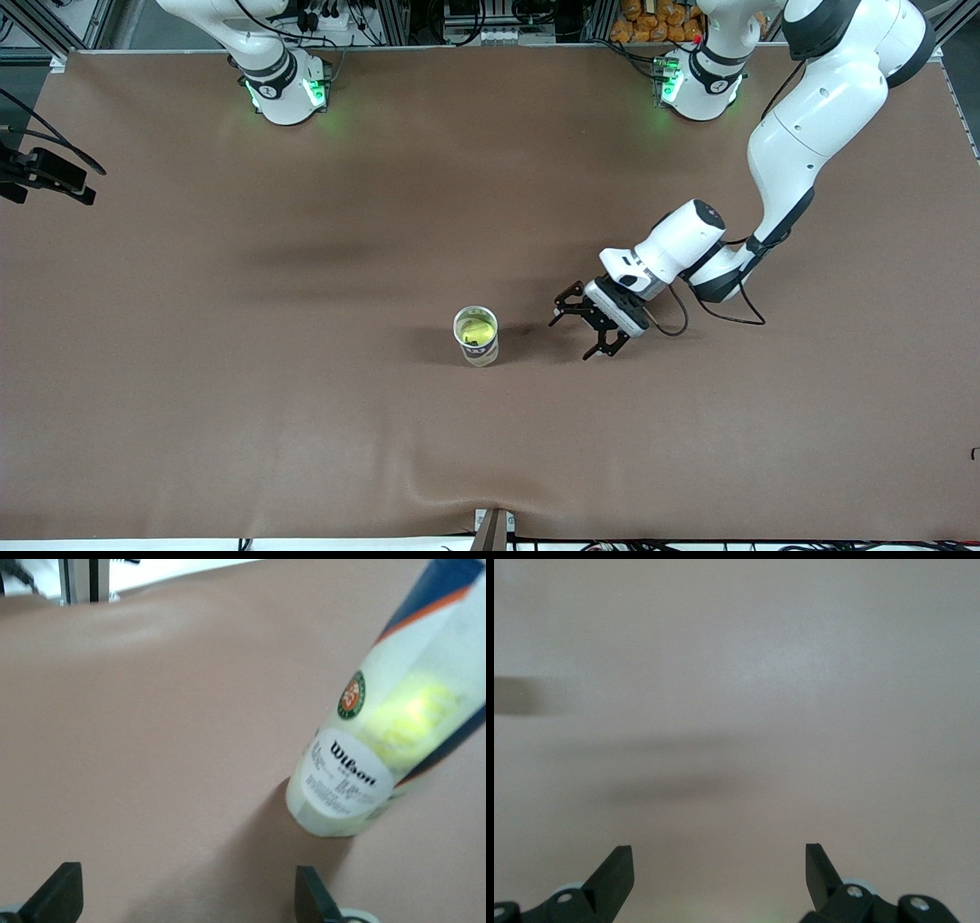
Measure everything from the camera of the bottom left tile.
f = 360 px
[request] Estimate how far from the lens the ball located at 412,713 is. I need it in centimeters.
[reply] About 18.8 cm.
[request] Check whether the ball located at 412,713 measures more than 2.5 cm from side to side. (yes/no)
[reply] Yes.
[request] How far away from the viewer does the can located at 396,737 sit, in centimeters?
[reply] 20.0 cm.
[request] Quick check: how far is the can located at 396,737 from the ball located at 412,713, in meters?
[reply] About 0.017 m apart.
